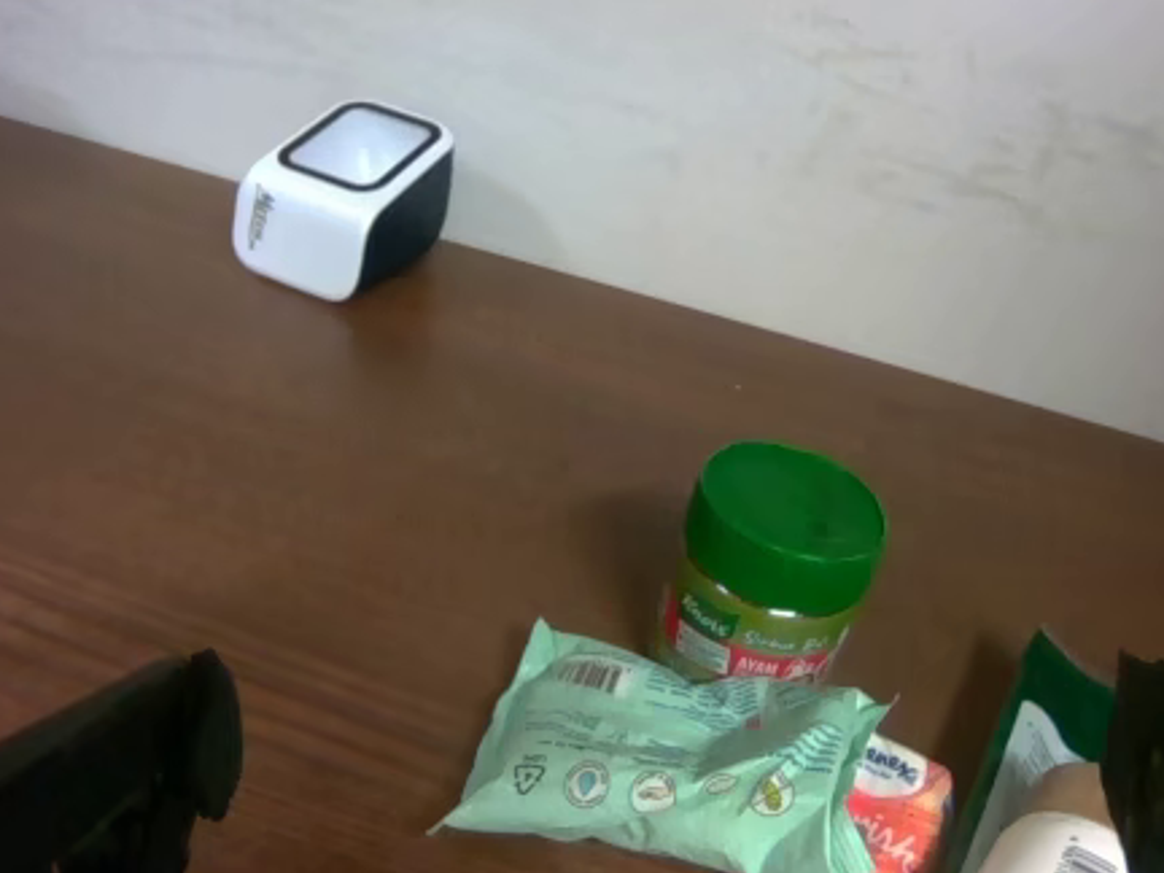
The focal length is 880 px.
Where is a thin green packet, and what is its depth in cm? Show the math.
Position in the image: (658, 763)
Edge pixels: (492, 726), (849, 784)
Size in pixels = sqrt((849 - 492)^2 + (784 - 726)^2) = 362 px
True size ≈ 10.9 cm
Distance = focal length * true size / size in pixels = 880 * 10.9 / 362 = 26.5 cm
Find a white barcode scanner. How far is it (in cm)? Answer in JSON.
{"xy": [346, 192], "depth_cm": 50.5}
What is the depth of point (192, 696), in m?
0.091
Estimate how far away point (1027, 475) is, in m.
0.528
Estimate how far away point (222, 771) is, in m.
0.098
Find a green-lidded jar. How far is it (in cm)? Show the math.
Position in the image: (782, 518)
Edge pixels: (745, 675), (808, 450)
Size in pixels = sqrt((808 - 745)^2 + (675 - 450)^2) = 234 px
True size ≈ 8.1 cm
Distance = focal length * true size / size in pixels = 880 * 8.1 / 234 = 30.5 cm
